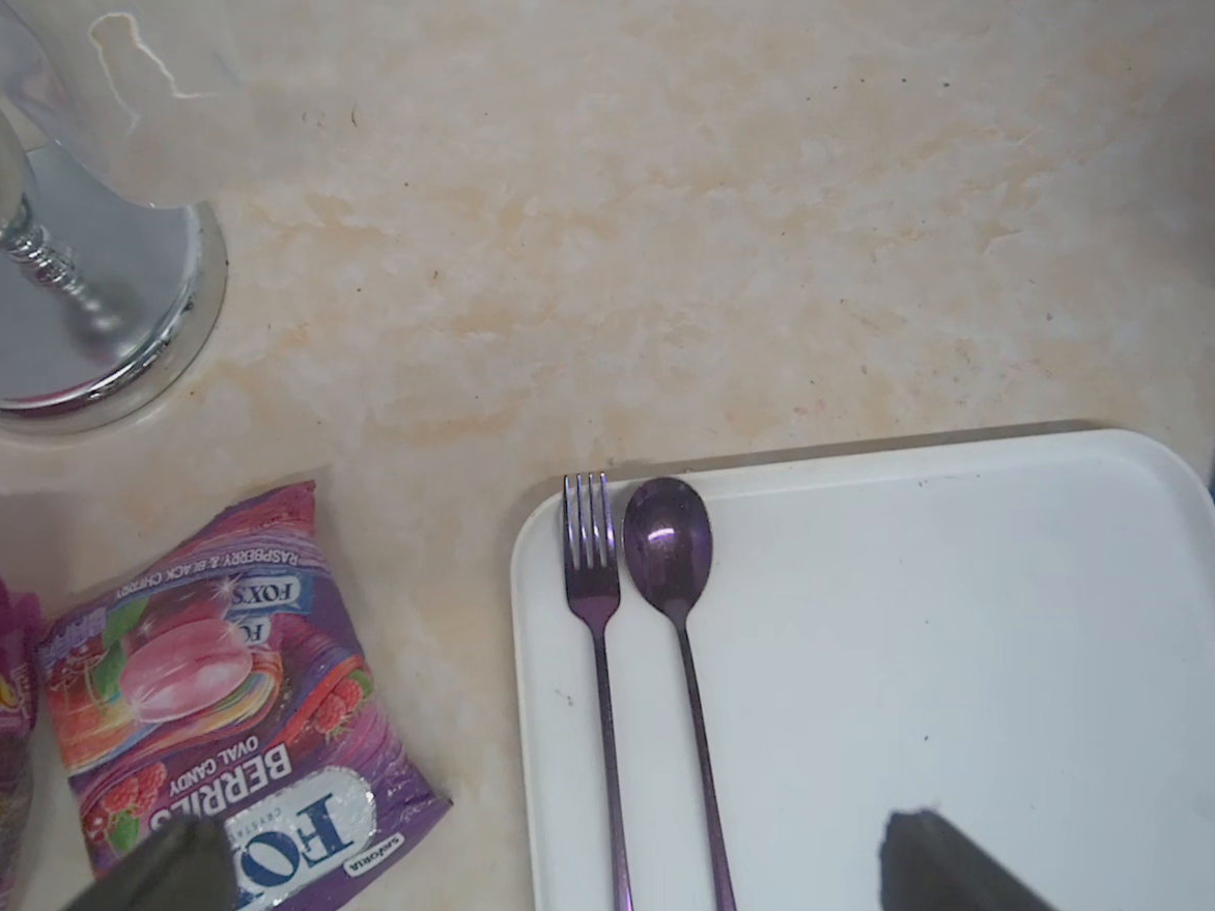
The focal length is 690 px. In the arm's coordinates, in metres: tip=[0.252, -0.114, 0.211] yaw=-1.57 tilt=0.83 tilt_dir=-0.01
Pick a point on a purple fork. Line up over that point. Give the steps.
Purple fork: pixel (592, 553)
Spot straight below the gripper: (527, 752)
Offset right in the picture: about 0.028 m
Offset up in the picture: about 0.072 m
Picture right, in the arm's axes = (cos(yaw), sin(yaw)) = (cos(-1.57), sin(-1.57)) = (0.001, -1.000)
Picture up, in the arm's axes = (-sin(yaw), cos(yaw)) = (1.000, 0.001)
Move = offset right * picture right + offset up * picture up = 0.028 * (0.001, -1.000) + 0.072 * (1.000, 0.001) = (0.072, -0.028) m
Target = tip + move = (0.252, -0.114) + (0.072, -0.028) = (0.324, -0.142) m
Length of the move = sqrt(0.072^2 + (-0.028)^2) = 0.077 m
Lined up before the move (within 0.02 m)? 0.077 >= 0.02, so no
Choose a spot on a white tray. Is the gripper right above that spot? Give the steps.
White tray: pixel (965, 695)
Spot straight below the gripper: (527, 752)
Offset right in the picture: about 0.178 m
Offset up in the picture: about 0.019 m
Picture right, in the arm's axes = (cos(yaw), sin(yaw)) = (cos(-1.57), sin(-1.57)) = (0.001, -1.000)
Picture up, in the arm's axes = (-sin(yaw), cos(yaw)) = (1.000, 0.001)
Move = offset right * picture right + offset up * picture up = 0.178 * (0.001, -1.000) + 0.019 * (1.000, 0.001) = (0.019, -0.178) m
Target = tip + move = (0.252, -0.114) + (0.019, -0.178) = (0.271, -0.292) m
Length of the move = sqrt(0.019^2 + (-0.178)^2) = 0.179 m
Lined up (within 0.02 m)? 0.179 >= 0.02, so no
